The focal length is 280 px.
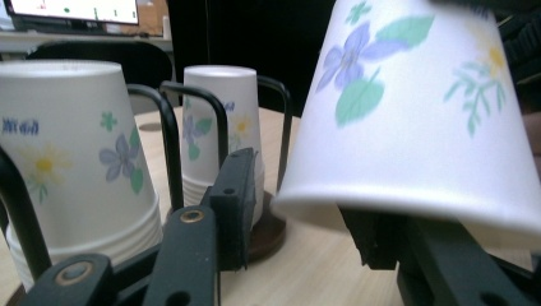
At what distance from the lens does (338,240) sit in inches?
9.64

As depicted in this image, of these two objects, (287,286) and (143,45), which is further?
(143,45)

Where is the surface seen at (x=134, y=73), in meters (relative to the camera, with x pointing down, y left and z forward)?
(-0.274, 0.466, 0.944)

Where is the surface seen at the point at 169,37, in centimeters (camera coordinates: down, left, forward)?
(-68.2, 59.9, 162.6)

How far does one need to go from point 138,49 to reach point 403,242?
40.63 inches

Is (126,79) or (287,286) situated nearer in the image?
(287,286)

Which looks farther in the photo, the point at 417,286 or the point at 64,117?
the point at 64,117

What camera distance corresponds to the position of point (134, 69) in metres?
0.937

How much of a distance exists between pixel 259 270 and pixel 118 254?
0.104m

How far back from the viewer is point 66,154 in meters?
0.119

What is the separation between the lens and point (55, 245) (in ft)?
0.422

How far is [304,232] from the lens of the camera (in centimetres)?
25.2

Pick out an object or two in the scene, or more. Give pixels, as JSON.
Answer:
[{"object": "cup", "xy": [407, 128]}]

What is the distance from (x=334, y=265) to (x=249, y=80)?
156mm

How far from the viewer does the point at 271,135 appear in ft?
1.576

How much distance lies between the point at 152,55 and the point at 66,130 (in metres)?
0.958

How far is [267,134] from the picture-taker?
48.8cm

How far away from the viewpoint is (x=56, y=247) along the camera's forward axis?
12.9 cm
